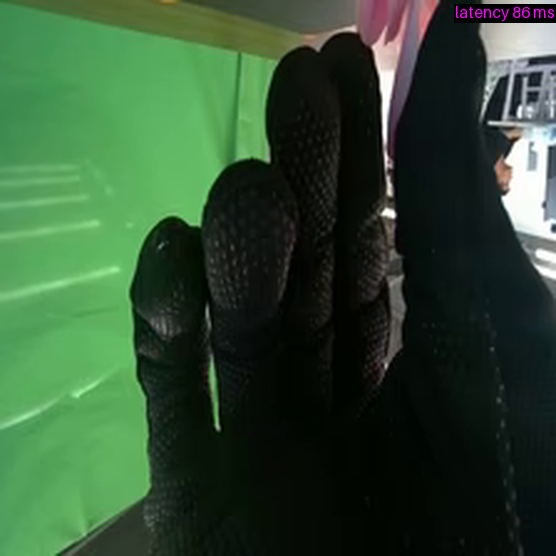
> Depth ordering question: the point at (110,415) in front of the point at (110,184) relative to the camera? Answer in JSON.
{"estimate": false}
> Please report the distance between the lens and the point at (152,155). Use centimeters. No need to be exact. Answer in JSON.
{"estimate_cm": 106}
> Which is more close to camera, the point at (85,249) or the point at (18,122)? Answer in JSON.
{"estimate": "point at (18,122)"}
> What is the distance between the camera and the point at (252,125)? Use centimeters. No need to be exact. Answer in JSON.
{"estimate_cm": 130}
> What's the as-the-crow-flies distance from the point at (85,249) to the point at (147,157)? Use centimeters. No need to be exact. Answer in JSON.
{"estimate_cm": 28}
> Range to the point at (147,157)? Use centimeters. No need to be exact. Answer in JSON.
{"estimate_cm": 105}
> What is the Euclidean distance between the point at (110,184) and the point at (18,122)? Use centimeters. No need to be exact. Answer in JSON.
{"estimate_cm": 25}
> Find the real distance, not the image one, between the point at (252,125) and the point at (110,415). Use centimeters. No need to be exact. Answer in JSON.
{"estimate_cm": 93}
